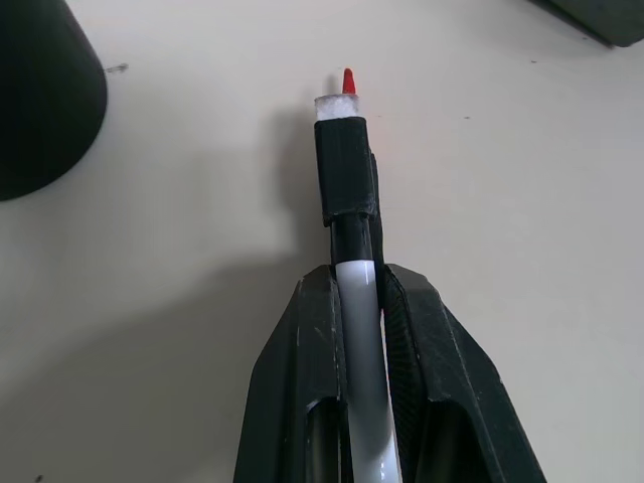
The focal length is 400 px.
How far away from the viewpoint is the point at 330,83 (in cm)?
12.8

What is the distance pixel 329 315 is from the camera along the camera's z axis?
0.072 meters

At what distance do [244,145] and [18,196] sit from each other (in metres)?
0.067

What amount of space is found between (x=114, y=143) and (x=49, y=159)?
19mm

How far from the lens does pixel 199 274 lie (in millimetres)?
112

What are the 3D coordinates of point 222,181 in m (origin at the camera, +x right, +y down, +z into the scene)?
(-0.031, -0.019, 0.121)

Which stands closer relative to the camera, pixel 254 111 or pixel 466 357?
pixel 466 357

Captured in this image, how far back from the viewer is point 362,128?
103 mm

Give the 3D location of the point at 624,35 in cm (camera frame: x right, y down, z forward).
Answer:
(10.9, -7.6, 14.2)

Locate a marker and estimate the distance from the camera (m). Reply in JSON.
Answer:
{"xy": [346, 191], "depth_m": 0.098}

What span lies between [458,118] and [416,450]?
108mm

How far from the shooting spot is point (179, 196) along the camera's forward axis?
11.9 cm

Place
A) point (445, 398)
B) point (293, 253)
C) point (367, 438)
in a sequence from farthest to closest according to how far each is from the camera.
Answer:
point (293, 253)
point (367, 438)
point (445, 398)

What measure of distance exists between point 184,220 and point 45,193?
0.043 meters

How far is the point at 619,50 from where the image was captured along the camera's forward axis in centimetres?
15.3

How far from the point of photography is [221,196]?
120 mm

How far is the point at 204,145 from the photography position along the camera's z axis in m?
0.124

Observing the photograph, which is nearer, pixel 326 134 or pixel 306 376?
pixel 306 376
